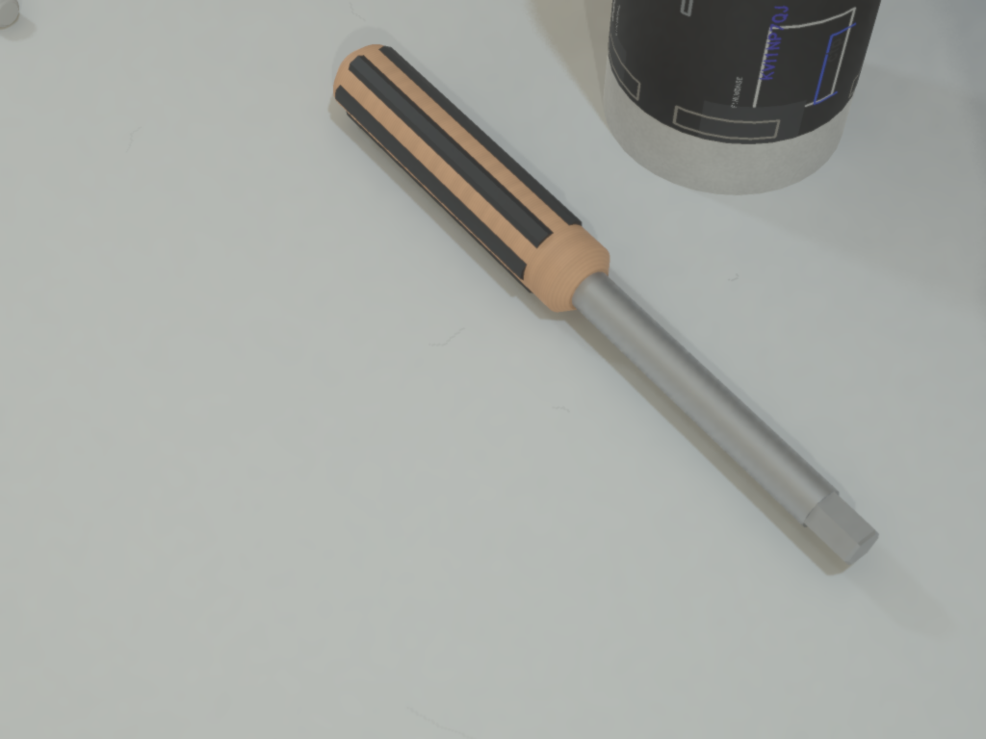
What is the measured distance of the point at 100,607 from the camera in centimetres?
25.2

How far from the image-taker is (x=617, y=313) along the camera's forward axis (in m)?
0.276

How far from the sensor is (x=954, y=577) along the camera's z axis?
25.8cm

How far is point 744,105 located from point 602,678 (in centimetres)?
11.6

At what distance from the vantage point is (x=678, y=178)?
0.310 meters

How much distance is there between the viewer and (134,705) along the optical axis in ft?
0.794

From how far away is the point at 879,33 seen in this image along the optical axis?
1.118 feet

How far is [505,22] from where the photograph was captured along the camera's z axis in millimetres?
341

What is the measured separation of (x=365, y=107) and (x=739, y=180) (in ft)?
0.259

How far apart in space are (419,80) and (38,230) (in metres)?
0.083

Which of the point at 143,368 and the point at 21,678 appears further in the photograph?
the point at 143,368

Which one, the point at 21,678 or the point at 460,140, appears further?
the point at 460,140

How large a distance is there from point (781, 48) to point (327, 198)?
96 mm

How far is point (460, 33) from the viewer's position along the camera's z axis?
0.339 m

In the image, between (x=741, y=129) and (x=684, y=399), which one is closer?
(x=684, y=399)

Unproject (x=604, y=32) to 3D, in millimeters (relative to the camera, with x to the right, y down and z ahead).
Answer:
(25, -77, 340)

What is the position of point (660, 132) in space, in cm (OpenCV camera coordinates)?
(3.4, -4.9, 30.4)

